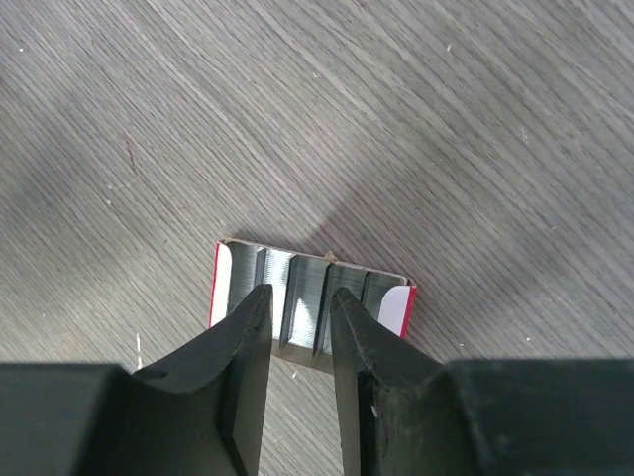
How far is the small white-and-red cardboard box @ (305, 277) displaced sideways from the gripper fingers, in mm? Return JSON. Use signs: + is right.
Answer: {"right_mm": 2}
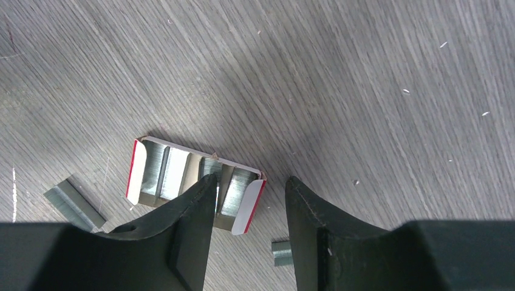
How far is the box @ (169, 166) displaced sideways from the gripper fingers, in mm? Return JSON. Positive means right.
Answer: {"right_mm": -44}
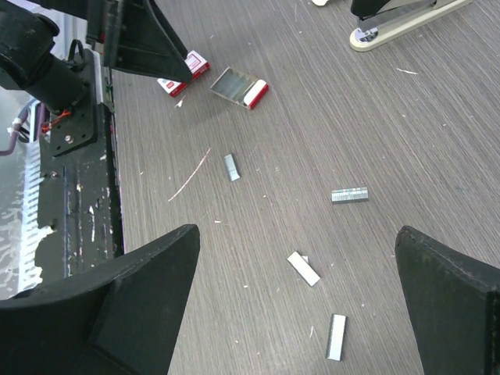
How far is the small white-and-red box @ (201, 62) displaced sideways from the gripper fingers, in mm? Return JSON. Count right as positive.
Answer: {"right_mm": -132}
